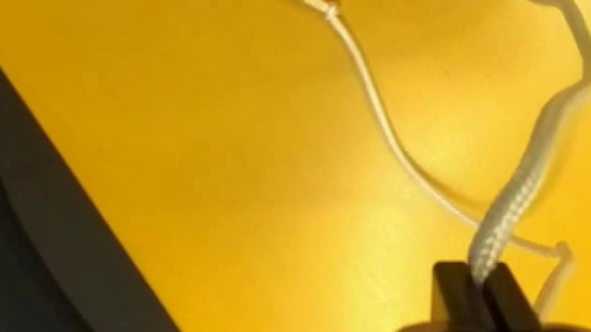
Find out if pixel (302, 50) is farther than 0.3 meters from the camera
Yep.
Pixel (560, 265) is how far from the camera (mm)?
The camera is 478 millimeters from pixel (560, 265).
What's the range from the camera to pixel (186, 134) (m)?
Its depth is about 0.530 meters.
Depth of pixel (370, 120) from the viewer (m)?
I'd estimate 0.495 meters.
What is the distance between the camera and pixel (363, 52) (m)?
The depth is 0.484 meters.
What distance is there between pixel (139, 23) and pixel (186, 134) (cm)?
I'd say 8.1 centimeters.
